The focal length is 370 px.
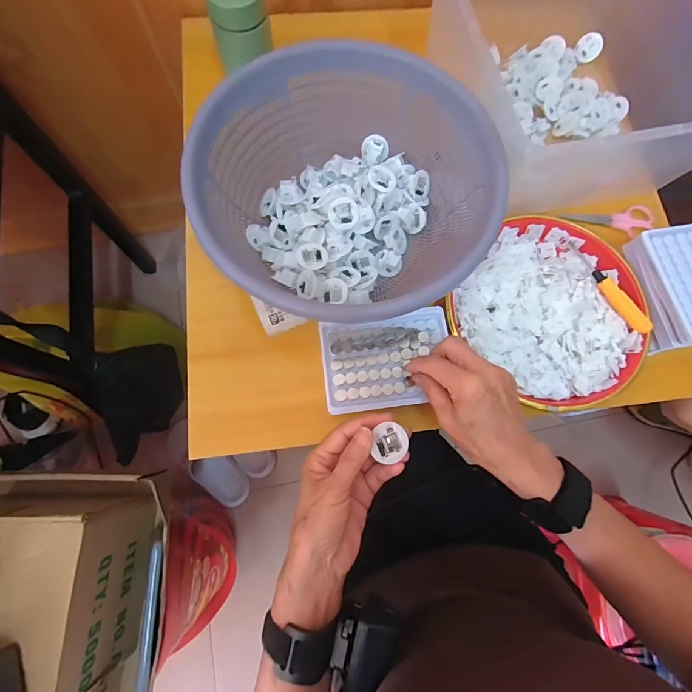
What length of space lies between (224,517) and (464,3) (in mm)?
877

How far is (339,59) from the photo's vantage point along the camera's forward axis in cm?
36.4

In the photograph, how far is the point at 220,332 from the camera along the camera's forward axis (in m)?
0.407

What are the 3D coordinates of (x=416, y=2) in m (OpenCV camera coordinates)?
(0.108, -0.527, 0.570)

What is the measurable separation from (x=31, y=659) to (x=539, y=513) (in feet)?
1.488

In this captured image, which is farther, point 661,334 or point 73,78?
point 73,78

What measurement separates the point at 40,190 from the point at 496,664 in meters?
1.366

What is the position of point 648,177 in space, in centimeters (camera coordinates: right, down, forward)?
(38.0, -21.1, 46.6)

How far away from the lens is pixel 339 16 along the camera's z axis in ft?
1.776

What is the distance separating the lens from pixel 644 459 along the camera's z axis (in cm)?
86.3

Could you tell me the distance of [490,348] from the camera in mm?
394

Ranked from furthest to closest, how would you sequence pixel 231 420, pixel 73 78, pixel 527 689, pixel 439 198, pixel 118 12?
pixel 73 78 > pixel 118 12 > pixel 439 198 > pixel 231 420 > pixel 527 689

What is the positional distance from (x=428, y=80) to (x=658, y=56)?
336mm

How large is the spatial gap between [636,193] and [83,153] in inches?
36.87

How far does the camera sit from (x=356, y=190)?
40.4 cm

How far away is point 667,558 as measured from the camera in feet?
0.931

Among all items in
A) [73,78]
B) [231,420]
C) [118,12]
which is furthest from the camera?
[73,78]

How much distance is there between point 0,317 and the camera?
1.390 feet

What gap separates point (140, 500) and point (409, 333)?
1.251 ft

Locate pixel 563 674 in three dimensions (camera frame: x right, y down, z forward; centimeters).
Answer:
(13.0, 19.7, 22.2)

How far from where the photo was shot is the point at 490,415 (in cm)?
29.6

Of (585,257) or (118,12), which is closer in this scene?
(585,257)
